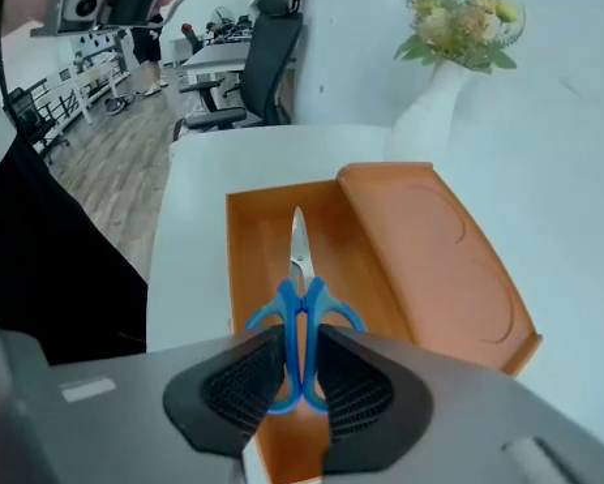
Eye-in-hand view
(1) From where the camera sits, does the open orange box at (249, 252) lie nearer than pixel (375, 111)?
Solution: Yes.
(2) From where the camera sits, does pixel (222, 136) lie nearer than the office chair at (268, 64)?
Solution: Yes.
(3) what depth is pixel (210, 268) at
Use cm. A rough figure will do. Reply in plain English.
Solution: Relative to the camera, pixel (210, 268) sits at a depth of 21 cm.
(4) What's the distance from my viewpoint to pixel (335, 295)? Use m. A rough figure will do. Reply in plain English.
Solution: Along the camera's viewing axis, pixel (335, 295) is 0.21 m out.
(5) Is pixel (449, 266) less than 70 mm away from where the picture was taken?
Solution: No.
